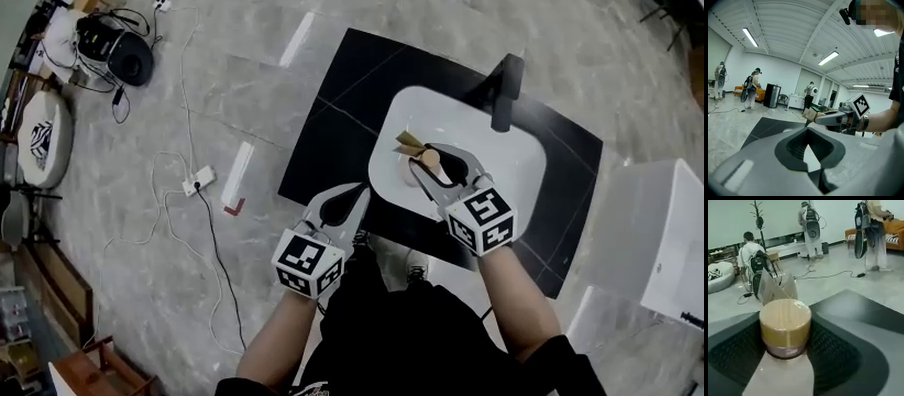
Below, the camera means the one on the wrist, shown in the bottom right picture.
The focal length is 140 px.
Q1. What's the distance to the surface at (816,251) from the camera position? Tell me briefly.
A1. Roughly 3.29 metres from the viewpoint.

Q2. Is the gap between the camera and the surface at (894,247) smaller than 2 metres? Return a boolean.
A2. False

Q3. Camera distance of the surface at (740,290)? Tell me briefly.
A3. I'd estimate 2.46 metres.

